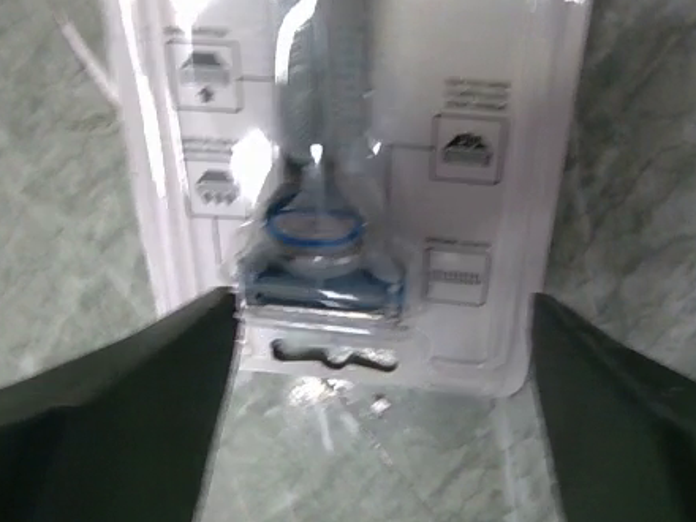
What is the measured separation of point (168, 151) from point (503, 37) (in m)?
0.09

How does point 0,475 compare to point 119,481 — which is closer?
point 0,475

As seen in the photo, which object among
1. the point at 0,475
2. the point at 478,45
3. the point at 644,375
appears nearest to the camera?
the point at 0,475

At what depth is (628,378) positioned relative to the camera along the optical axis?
89 millimetres

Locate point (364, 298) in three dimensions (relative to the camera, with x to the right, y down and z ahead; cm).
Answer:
(0.4, 0.9, 15.5)

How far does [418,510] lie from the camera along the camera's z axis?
0.20m

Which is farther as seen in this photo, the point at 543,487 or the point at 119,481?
the point at 543,487

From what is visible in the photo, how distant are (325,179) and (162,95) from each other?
0.05m

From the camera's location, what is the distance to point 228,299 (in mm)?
146

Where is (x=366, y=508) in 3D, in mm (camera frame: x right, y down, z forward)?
(6, 78, 199)

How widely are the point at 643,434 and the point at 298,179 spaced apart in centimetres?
10.1

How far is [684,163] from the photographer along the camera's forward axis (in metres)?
0.14

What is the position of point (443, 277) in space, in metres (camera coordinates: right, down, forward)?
(0.026, 0.004, 0.168)

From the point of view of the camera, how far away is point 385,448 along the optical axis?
19.1 centimetres

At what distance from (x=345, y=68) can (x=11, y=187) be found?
104 mm

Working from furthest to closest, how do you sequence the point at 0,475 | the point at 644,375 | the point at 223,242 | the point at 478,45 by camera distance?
the point at 223,242
the point at 478,45
the point at 644,375
the point at 0,475

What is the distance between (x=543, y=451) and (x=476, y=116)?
3.94 inches

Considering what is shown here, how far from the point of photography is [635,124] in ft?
0.48

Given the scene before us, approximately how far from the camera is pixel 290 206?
5.90 inches

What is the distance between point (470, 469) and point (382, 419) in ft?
0.10

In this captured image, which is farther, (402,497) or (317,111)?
(402,497)

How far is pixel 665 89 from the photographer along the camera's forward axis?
0.462ft

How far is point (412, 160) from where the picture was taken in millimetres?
159
